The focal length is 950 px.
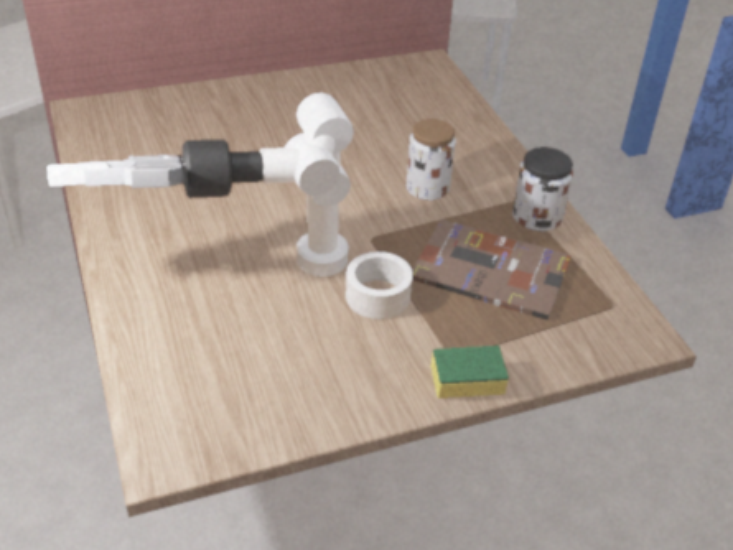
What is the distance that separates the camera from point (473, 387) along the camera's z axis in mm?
1304

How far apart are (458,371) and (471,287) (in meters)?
0.20

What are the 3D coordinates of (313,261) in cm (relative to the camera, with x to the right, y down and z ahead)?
(-8.1, -2.2, 147.1)

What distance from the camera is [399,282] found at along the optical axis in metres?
1.47

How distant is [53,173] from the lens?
1230 millimetres

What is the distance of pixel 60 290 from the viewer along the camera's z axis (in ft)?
8.73

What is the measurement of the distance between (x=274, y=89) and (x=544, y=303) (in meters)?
0.77

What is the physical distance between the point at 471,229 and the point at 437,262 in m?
0.11

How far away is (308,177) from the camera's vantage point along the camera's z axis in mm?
1300

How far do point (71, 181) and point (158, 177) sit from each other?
0.374 feet

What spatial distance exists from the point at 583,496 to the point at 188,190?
4.447 feet

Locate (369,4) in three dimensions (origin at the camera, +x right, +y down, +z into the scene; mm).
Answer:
(7, -556, 1932)

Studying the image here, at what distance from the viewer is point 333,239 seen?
147.0cm

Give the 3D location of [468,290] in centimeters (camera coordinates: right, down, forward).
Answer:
(15.8, 2.4, 146.1)

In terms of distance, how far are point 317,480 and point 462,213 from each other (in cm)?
87.5

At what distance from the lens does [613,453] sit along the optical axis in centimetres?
230.6

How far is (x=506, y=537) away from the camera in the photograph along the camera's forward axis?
2.12m

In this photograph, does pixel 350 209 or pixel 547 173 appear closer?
pixel 547 173

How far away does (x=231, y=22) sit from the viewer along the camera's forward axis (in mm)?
1857
